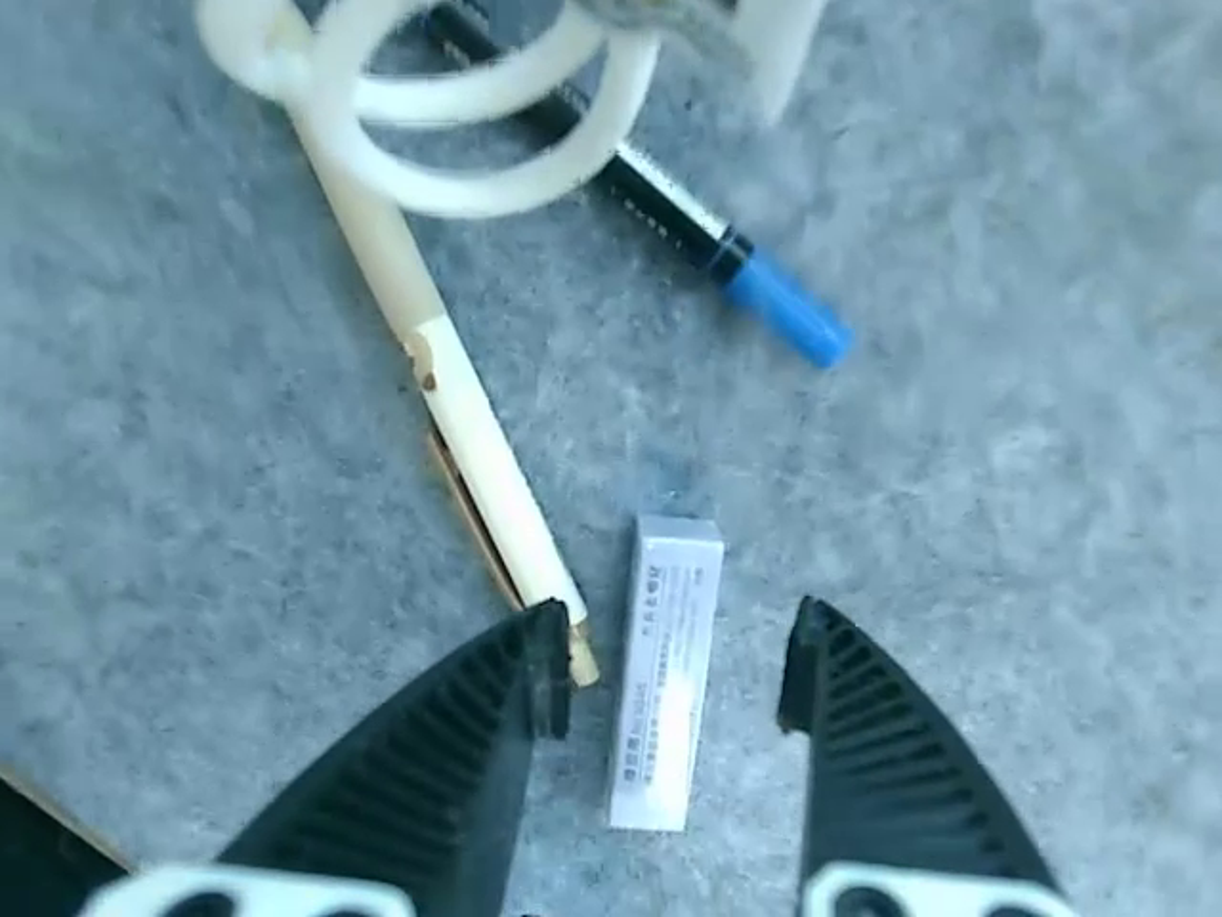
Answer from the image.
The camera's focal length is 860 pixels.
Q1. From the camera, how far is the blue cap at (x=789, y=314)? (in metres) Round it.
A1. About 0.16 metres

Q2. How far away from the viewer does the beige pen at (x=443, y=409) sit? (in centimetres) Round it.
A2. About 16 centimetres

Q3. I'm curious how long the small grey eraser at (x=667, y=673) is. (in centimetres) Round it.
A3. About 6 centimetres

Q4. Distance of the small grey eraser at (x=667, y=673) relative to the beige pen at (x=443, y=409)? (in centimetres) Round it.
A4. About 7 centimetres

